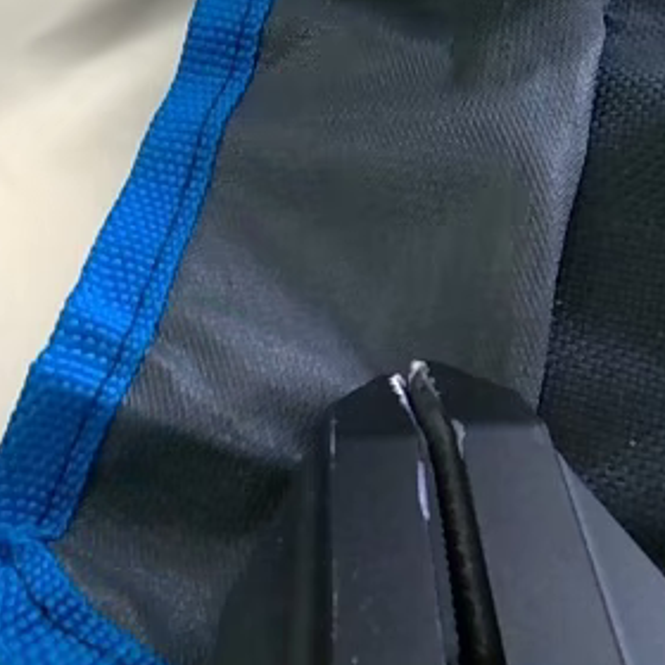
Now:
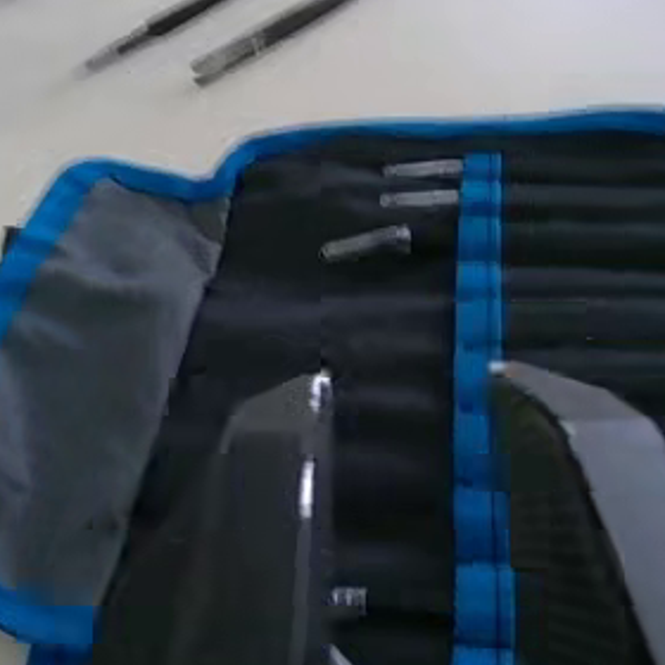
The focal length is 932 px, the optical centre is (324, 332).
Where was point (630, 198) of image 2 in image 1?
out of view
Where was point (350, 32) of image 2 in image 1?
out of view
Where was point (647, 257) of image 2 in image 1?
out of view
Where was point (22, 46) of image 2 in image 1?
out of view
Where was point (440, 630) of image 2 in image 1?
out of view
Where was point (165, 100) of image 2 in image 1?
out of view
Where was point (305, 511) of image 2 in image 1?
on the gripper
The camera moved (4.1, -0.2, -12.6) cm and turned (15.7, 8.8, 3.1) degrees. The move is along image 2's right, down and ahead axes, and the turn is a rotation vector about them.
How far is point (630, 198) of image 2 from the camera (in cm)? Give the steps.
Same point in image 1: out of view, so can't triangulate
Depth by eye ~ 25.3 cm
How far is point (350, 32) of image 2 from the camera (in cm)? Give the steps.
Same point in image 1: out of view, so can't triangulate
Depth by eye ~ 37.1 cm
